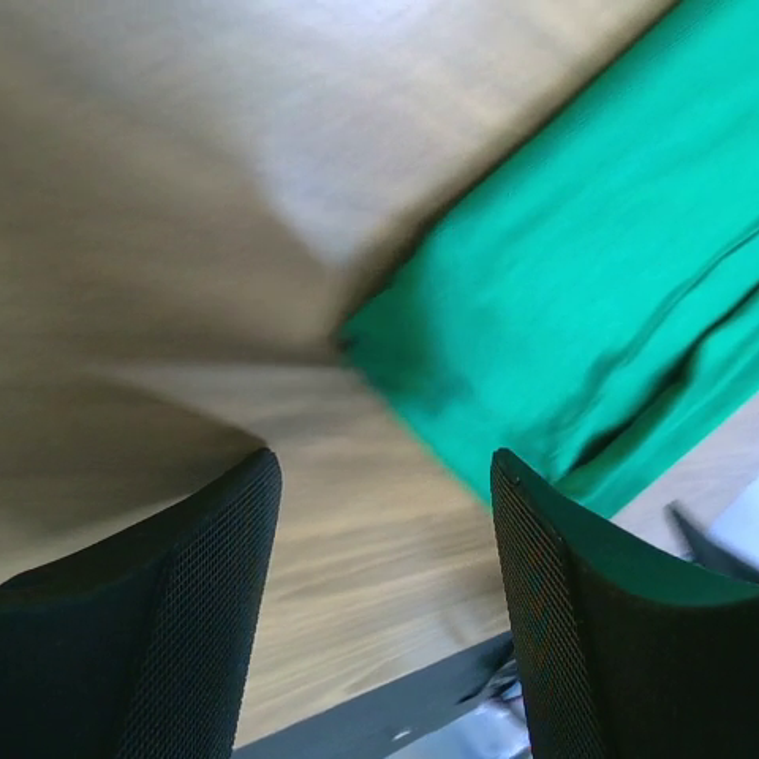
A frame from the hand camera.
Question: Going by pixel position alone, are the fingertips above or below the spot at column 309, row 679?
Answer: above

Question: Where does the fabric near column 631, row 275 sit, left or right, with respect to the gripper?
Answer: right

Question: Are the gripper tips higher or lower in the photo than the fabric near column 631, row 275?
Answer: lower

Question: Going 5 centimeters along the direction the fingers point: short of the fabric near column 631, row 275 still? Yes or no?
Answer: yes

